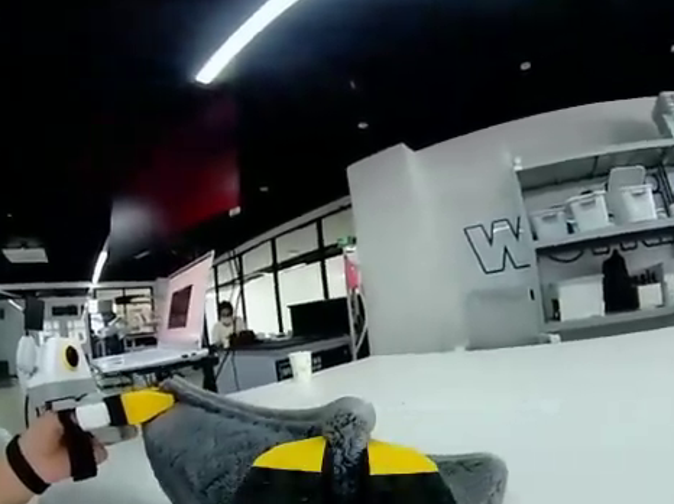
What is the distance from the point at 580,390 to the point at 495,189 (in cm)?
253.2

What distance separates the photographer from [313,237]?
442.4cm

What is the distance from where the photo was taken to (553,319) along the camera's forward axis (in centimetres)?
180.9

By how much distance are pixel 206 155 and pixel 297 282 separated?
3.94 m

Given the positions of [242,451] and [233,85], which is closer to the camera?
[242,451]

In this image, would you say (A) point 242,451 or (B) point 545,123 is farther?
(B) point 545,123

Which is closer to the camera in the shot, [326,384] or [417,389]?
[417,389]

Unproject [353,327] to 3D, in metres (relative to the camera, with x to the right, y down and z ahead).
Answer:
(0.159, 0.713, 2.841)

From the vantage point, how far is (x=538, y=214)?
1.84 m

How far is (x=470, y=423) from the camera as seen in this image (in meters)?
0.35

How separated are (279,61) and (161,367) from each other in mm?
2222

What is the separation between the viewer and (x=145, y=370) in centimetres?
51.6

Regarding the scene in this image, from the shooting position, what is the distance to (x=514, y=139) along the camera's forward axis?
2.42 metres

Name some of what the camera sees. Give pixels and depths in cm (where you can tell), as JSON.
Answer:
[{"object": "table", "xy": [641, 431]}, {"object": "towel", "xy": [222, 445], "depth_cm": 15.9}]

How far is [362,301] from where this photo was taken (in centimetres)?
296.4

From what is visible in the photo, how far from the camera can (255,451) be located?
149mm

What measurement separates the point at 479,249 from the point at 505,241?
256 millimetres

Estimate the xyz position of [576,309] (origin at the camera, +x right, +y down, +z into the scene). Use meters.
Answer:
(1.664, 0.325, 1.620)
